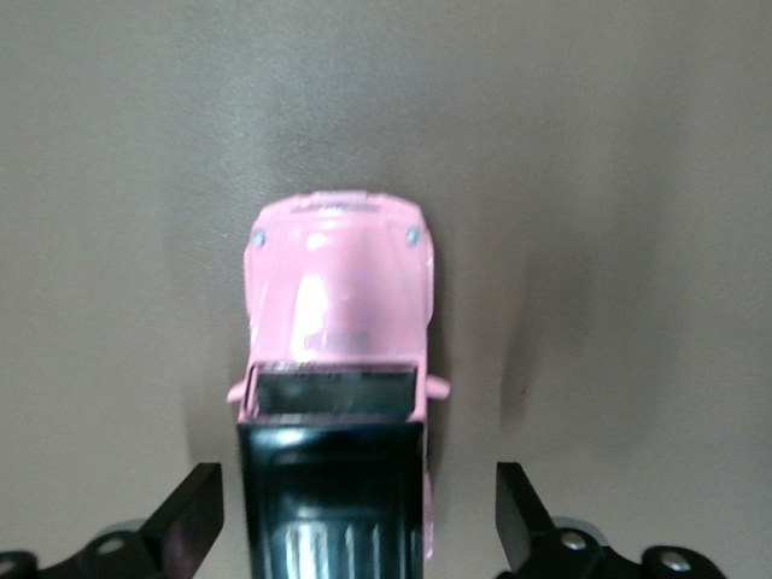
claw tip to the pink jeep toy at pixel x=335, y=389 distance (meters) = 0.06
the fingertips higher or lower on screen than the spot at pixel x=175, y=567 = higher
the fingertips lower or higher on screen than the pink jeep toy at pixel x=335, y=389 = lower
